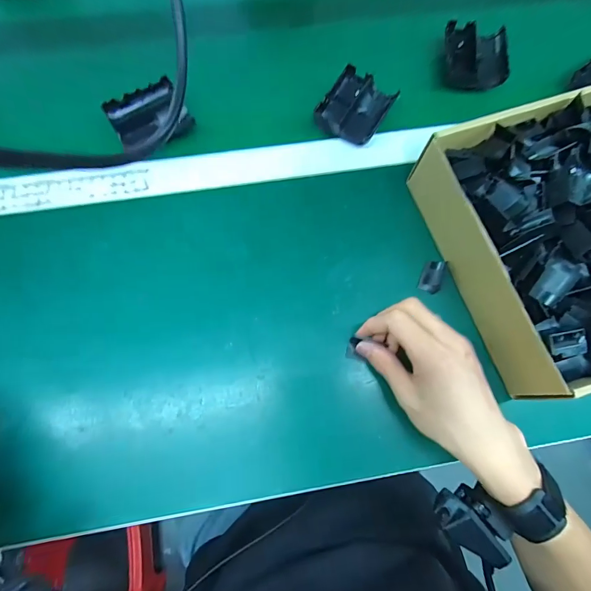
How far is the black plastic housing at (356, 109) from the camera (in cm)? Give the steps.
Edge pixels: (371, 74), (331, 137)
Actual size ~ 8.0 cm
Apparent size = sqrt((371 - 331)**2 + (137 - 74)**2) = 75 px
Focal length ~ 360 px
Distance = focal length * actual size / apparent size = 360 * 8.0 / 75 = 38.4 cm
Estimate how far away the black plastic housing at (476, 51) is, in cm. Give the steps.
Edge pixels: (474, 21), (474, 91)
Actual size ~ 8.0 cm
Apparent size = 91 - 21 = 70 px
Distance = focal length * actual size / apparent size = 360 * 8.0 / 70 = 41.1 cm
